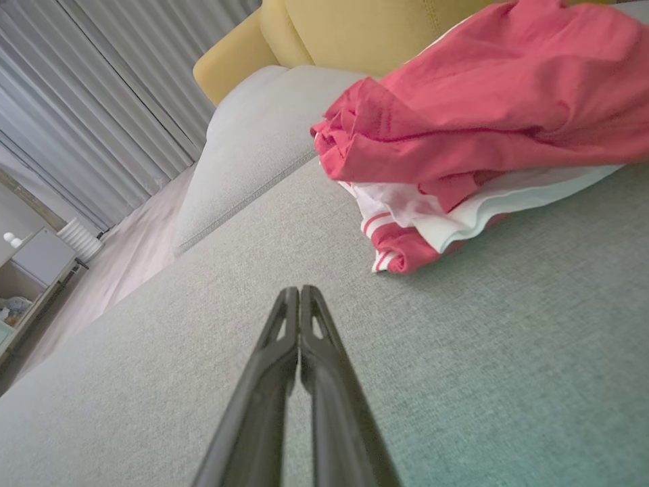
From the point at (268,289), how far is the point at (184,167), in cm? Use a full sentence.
The real-world distance between the point at (268,289) and the point at (184,167) is approximately 374.7 centimetres.

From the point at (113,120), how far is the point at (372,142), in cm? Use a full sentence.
The real-world distance between the point at (113,120) and the point at (372,142) is approximately 391.5 centimetres.

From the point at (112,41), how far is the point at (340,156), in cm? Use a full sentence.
The real-world distance between the point at (112,41) and the point at (340,156) is approximately 383.0 centimetres.

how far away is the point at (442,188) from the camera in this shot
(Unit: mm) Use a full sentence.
Measured from the camera, the point at (442,188) is 184 millimetres away.

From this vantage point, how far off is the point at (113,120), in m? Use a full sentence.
Looking through the camera, the point at (113,120) is about 3.222 metres away.

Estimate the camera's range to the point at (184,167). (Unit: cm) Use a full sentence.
The distance from the camera to the point at (184,167) is 357.2 centimetres.

